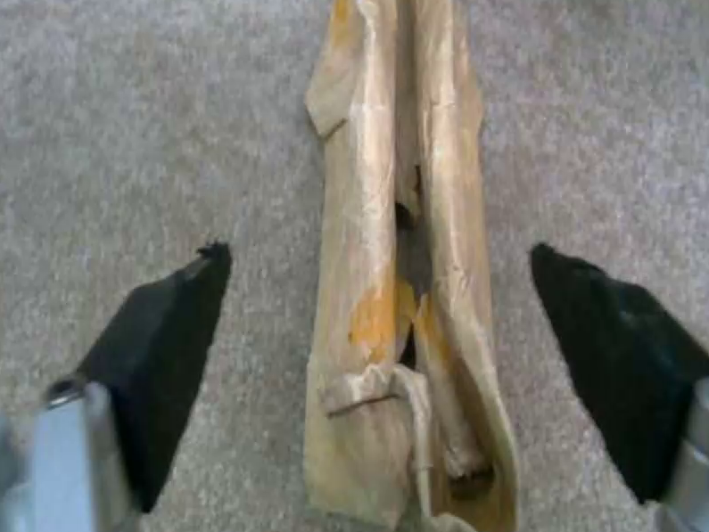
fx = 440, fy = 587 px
Input: depth check: point column 46, row 104 vs point column 538, row 474, which is farther
Use a full sentence.
Output: Depth comparison of point column 46, row 104 and point column 538, row 474: the farther is point column 46, row 104.
Input: From where this photo was taken, how far away is point column 37, row 266? No need to be exact. Use a full sentence.
Output: From the lens, point column 37, row 266 is about 157 mm away.
Input: Find the distance between point column 689, row 87 and the camera. No need to be exact. Use a full sentence.
Output: From the viewpoint of this photo, point column 689, row 87 is 206 mm away.
